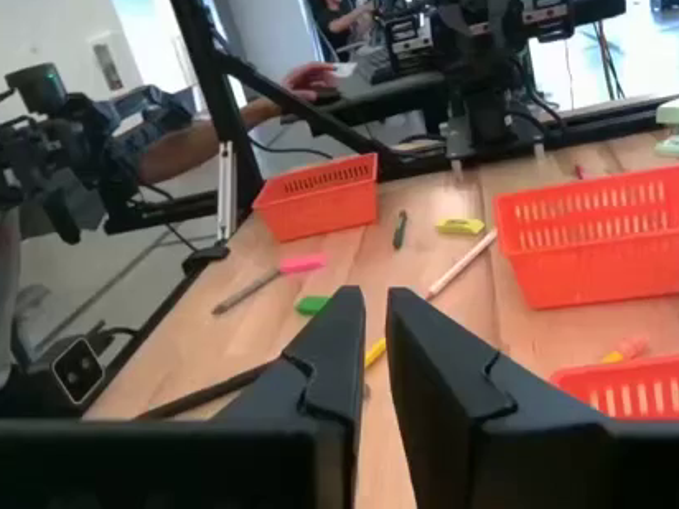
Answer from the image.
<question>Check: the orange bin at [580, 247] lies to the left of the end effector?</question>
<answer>no</answer>
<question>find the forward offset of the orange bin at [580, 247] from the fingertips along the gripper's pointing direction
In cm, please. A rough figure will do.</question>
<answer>23</answer>
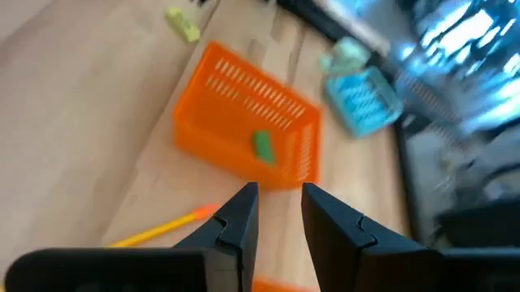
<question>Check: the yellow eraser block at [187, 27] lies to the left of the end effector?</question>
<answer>yes</answer>
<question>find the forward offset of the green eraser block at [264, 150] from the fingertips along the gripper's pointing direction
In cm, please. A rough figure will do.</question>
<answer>19</answer>
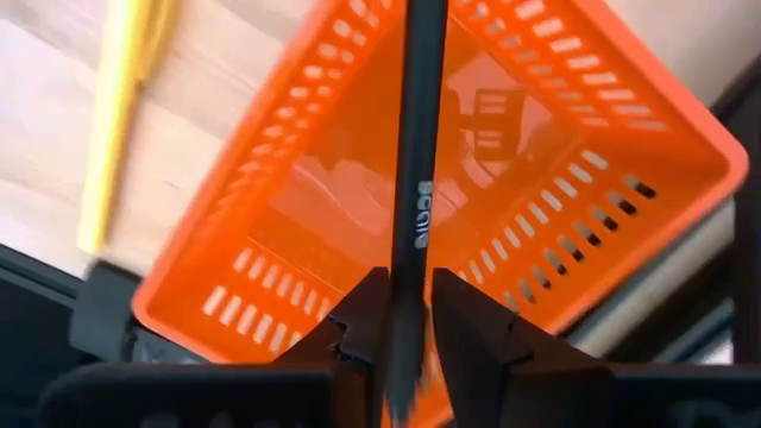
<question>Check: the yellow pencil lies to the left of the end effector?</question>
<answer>yes</answer>
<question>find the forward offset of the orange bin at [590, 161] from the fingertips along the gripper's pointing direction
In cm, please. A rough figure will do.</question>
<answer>4</answer>
